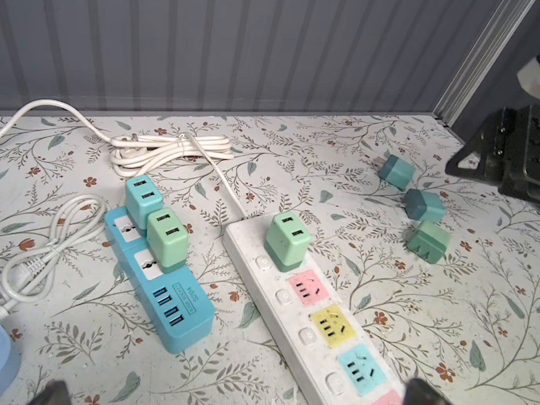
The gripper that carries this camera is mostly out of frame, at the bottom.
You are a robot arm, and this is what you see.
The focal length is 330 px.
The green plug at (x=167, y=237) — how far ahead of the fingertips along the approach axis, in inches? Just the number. 7.8
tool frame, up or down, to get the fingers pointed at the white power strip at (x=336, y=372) down
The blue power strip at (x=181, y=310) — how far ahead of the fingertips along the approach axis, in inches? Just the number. 6.9
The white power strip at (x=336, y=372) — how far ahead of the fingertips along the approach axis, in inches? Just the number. 5.5
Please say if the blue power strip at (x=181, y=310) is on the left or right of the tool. left
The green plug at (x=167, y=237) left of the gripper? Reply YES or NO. YES
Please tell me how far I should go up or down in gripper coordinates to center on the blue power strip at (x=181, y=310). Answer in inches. down: 5.1
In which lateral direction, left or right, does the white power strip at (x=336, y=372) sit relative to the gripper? right
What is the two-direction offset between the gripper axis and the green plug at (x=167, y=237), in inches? left: 2.3 / down: 2.8
